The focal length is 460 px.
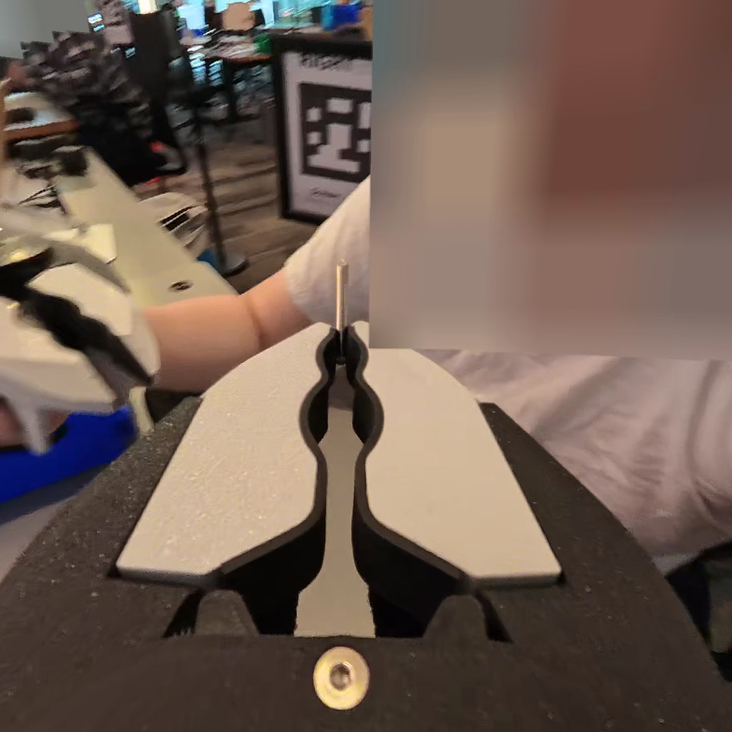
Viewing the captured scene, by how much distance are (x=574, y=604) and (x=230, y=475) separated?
0.05m

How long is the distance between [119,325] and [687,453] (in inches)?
13.79

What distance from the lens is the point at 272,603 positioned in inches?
2.91

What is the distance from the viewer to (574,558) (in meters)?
0.07

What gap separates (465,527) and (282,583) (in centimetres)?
2.9

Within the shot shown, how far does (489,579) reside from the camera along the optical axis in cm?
6.5

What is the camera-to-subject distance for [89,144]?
1.85 meters

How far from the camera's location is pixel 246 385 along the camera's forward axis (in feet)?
0.32

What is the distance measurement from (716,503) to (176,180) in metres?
3.81

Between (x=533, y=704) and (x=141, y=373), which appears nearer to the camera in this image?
(x=533, y=704)

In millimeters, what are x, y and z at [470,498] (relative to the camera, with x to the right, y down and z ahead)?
(17, 21, 76)

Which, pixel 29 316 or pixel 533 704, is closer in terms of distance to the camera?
pixel 533 704

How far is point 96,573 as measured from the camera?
0.06 m

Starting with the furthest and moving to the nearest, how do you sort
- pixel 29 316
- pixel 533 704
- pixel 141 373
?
pixel 29 316
pixel 141 373
pixel 533 704

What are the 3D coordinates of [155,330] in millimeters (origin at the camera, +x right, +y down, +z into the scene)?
(-201, -34, 424)

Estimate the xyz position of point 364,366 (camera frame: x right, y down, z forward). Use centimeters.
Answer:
(-0.1, 0.0, 11.0)

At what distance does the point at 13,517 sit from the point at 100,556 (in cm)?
45.3

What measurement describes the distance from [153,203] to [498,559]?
1.96 metres

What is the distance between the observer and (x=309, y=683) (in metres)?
0.05

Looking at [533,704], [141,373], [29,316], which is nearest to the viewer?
[533,704]

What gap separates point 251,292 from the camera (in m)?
0.50

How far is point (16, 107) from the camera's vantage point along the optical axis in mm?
1639

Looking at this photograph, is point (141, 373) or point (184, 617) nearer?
point (184, 617)
